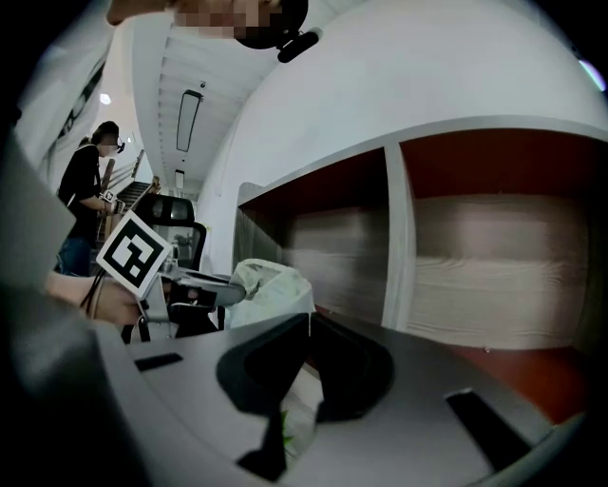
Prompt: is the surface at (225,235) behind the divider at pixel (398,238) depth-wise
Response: Yes.

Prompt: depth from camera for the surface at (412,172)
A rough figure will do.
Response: About 0.11 metres.

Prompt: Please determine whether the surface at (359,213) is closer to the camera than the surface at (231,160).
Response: Yes.

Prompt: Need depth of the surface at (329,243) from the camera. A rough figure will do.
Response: About 0.28 metres.

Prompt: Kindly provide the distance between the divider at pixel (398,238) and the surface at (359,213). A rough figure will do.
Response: About 0.17 metres.

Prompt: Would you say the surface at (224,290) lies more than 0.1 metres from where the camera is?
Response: Yes.

